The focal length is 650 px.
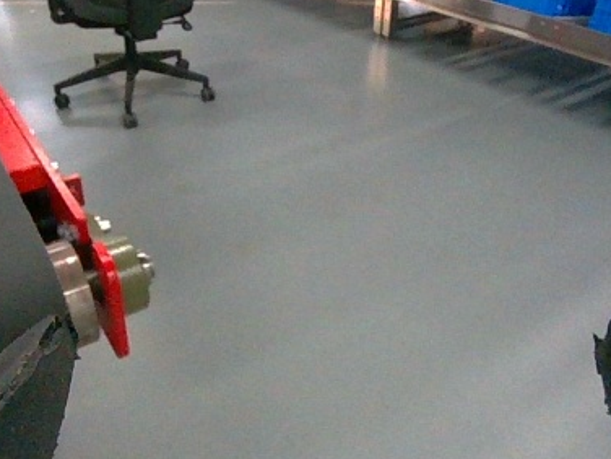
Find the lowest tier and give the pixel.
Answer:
(556, 39)

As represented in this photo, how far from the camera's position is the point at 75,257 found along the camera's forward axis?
0.49m

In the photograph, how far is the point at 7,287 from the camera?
1.506ft

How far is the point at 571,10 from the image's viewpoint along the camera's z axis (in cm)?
249.1

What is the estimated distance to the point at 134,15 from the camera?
88.30 inches

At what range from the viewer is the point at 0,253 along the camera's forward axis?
478mm

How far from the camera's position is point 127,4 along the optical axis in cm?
224.0
